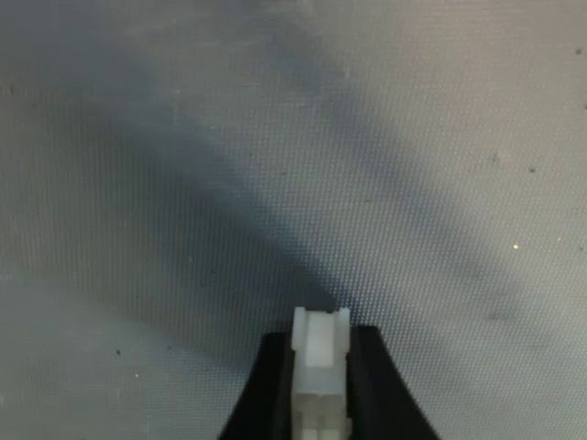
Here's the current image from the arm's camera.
Compute the depth of the white terminal seen at <319, 368> in camera coordinates. I need it in cm. Leave out the unit. Answer: 10.4
Looking at this photo, what's the depth of the point at <159, 146>, in cm? Leave out the unit. Answer: 10.4
Could you estimate how far the point at <429, 96> is from the camera, in cm? Leave out the unit. Answer: 9.9
How much is the distance from the white terminal seen at <319, 368> to the point at <159, 146>, in cm? Leave out the unit. Answer: 5.1
distance camera the point at <153, 398>
I need it in cm. Leave out the unit. Answer: 13.1
